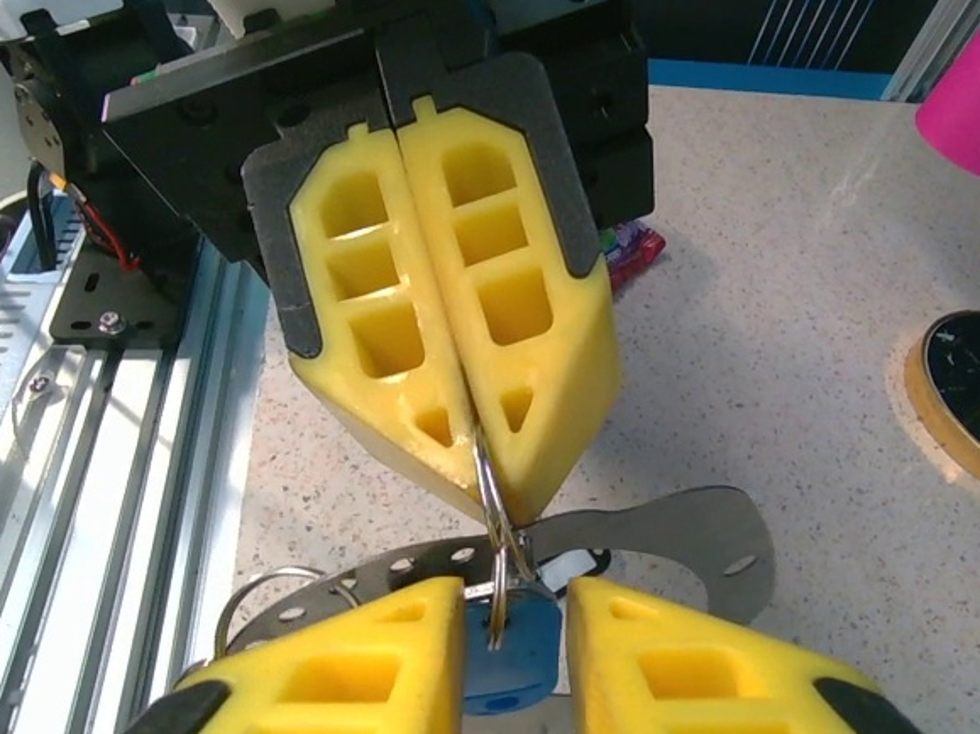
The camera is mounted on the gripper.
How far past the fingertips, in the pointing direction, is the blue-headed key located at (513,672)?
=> Around 5 millimeters to go.
